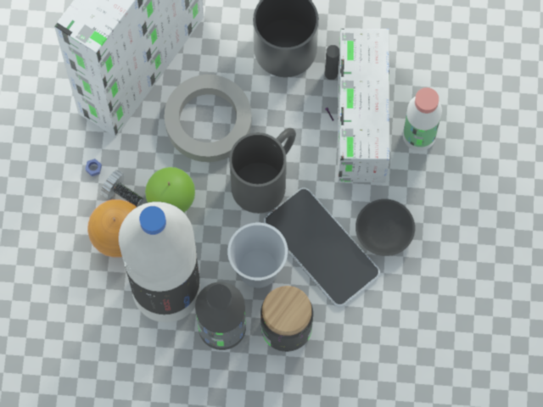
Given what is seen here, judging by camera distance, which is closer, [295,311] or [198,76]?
[295,311]

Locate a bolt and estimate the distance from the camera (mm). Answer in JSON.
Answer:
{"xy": [120, 189], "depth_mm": 2512}

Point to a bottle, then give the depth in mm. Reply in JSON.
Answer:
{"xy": [160, 261], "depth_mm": 2249}

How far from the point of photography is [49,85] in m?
2.582

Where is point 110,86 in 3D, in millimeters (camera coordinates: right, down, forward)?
(-199, -145, 2404)

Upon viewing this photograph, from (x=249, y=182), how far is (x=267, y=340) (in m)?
0.218

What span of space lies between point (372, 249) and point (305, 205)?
106mm

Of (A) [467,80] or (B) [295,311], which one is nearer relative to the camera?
(B) [295,311]

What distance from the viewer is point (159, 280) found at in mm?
2290

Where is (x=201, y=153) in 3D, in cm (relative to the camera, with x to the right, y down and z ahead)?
(-9.1, -6.6, 252.8)

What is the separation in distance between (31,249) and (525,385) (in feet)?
2.153

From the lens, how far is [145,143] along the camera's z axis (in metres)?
2.557

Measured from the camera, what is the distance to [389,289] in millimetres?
2497

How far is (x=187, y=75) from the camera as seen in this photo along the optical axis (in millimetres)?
2586

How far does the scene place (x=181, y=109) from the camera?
8.402 feet

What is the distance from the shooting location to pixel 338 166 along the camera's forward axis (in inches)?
98.37

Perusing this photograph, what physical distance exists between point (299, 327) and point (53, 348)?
32.5 centimetres

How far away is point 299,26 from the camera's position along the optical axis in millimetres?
2603
